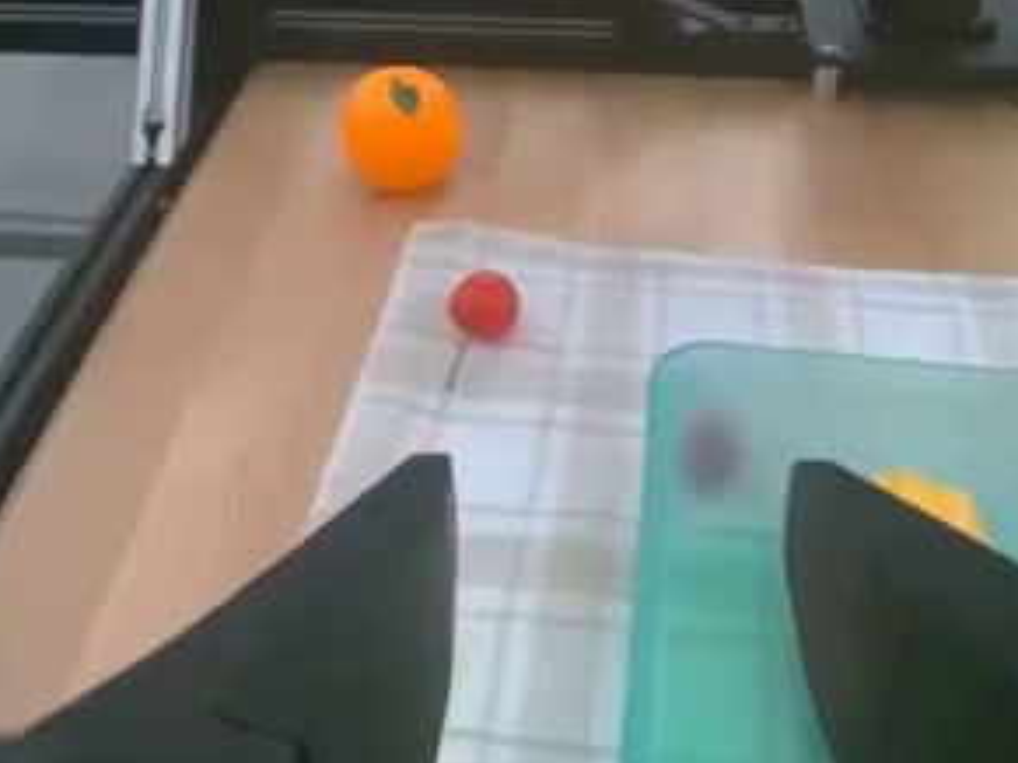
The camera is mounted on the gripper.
Q1. What's the range from the camera to the orange fruit at (400, 110)? Report lengths in millimetres.
A1. 474

Q2. How much is the width of the orange fruit at (400, 110)? Report lengths in millimetres.
A2. 49

Q3. Quick check: how far is the orange fruit at (400, 110) from the checked cloth at (533, 421)? Report lengths in millimetres.
A3. 159

Q4. From the camera, how far is the checked cloth? Report lengths in millimetres.
A4. 390

